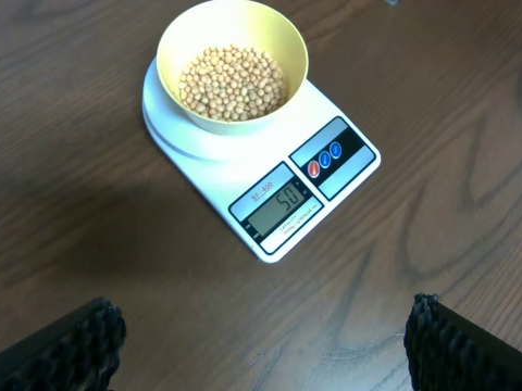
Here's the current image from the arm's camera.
1. does the gripper's pointing line pass within 3 cm of the scale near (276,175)
Return JSON.
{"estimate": false}
2. Should you shift left or right to be lined up with the pale yellow bowl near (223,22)? Return JSON.
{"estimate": "left"}
3. How far in the gripper's pointing direction does the pale yellow bowl lie beyond the fingertips? Measure in centimetres. Return JSON.
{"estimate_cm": 27.7}
4. Compute the distance along the gripper's forward axis from the finger tips to the scale. Measure in centimetres. Return JSON.
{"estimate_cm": 22.3}
5. wrist camera vertical offset from the tool axis to the pale yellow bowl
Measure in centimetres. Return JSON. Positive means down.
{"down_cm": -7.3}
